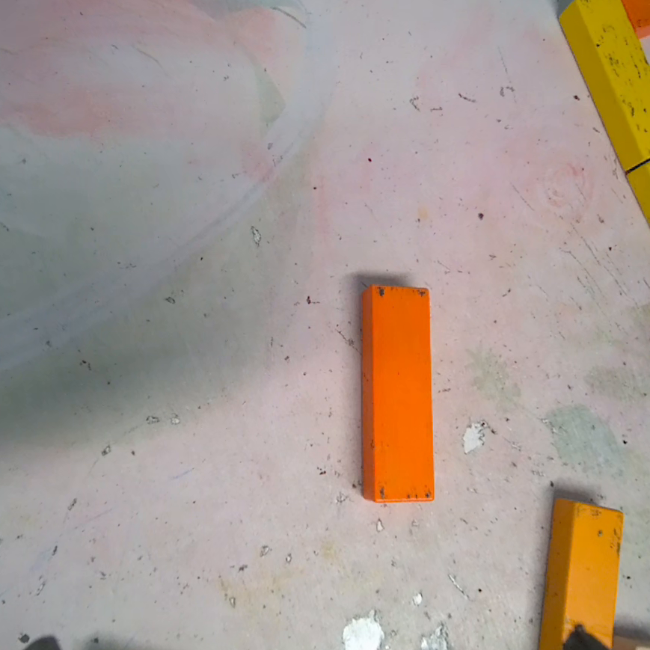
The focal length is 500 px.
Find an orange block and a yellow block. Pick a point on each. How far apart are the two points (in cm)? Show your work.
Orange block: at (399, 477), depth ≈ 21.5 cm
Yellow block: at (598, 28), depth ≈ 26.5 cm
Offset in the image plane ≈ 23.9 cm
Depth offset = 26.5 − 21.5 = 5.0 cm
Distance = √(offset in the image plane² + depth offset²) = √(23.9² + 5.0²) = 24.4 cm
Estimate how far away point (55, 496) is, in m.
0.197
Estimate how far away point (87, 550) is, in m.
0.197
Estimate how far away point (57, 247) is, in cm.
20.6
